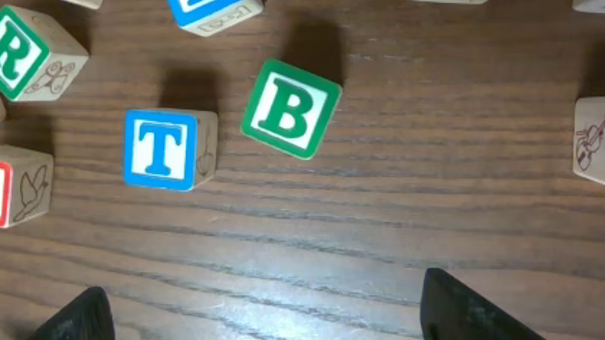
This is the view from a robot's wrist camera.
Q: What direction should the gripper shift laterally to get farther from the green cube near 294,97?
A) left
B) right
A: A
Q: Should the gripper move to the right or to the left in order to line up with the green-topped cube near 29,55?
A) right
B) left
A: B
